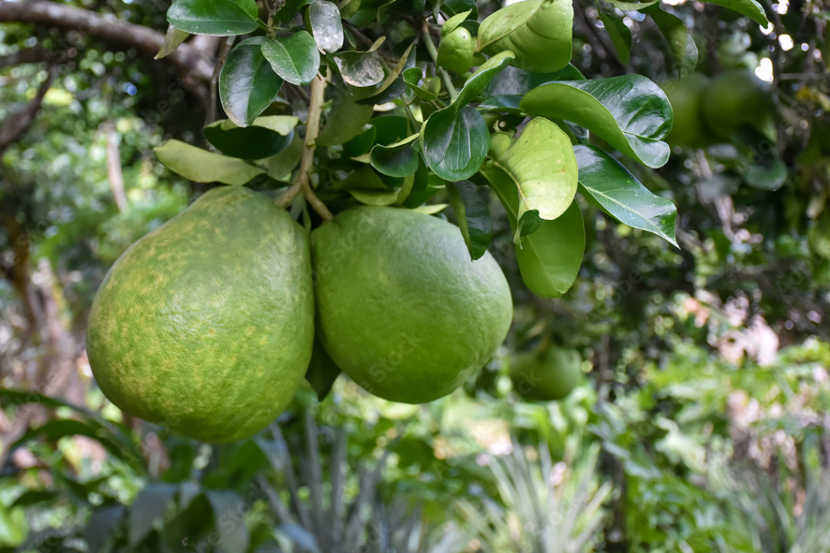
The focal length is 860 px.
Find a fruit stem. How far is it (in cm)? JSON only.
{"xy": [308, 154], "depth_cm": 62.9}
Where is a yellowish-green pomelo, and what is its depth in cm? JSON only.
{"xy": [208, 318], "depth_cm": 55.4}
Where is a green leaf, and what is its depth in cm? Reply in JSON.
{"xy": [611, 113], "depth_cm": 46.0}
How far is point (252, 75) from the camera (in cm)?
52.5
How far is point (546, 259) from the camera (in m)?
0.508
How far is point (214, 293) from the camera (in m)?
0.558
